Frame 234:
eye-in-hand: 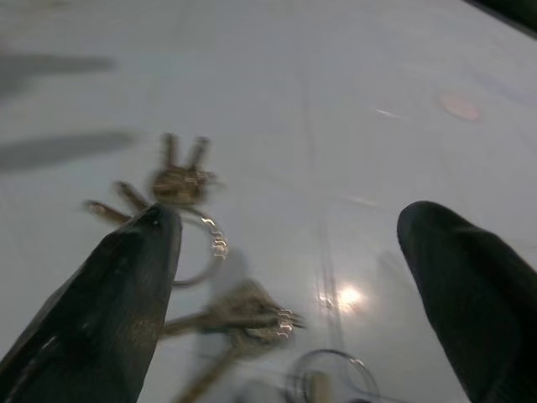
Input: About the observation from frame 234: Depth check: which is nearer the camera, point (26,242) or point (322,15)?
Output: Point (26,242).
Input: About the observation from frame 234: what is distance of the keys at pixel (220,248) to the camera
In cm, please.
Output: Around 15.8 cm.
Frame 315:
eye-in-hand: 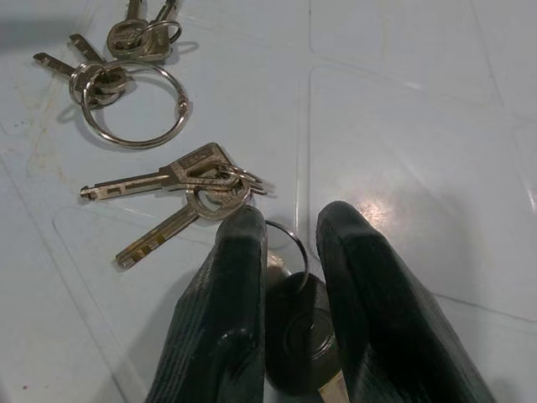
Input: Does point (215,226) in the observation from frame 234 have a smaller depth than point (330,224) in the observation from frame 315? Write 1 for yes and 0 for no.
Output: 0
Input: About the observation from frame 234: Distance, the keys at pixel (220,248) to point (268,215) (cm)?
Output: Around 3.3 cm.
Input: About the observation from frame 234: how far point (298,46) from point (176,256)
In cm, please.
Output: Around 26.5 cm.
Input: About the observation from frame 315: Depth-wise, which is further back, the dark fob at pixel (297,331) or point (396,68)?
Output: Point (396,68).
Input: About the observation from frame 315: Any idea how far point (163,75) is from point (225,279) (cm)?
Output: Around 11.5 cm.
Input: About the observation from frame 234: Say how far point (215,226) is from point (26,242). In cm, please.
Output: Around 7.8 cm.
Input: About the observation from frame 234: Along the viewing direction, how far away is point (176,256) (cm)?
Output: Around 9.8 cm.
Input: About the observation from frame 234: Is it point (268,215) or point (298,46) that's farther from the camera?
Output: Point (298,46).
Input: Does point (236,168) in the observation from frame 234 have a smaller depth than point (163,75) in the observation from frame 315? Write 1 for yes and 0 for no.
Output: 0
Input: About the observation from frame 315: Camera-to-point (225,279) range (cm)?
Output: Around 6.7 cm.
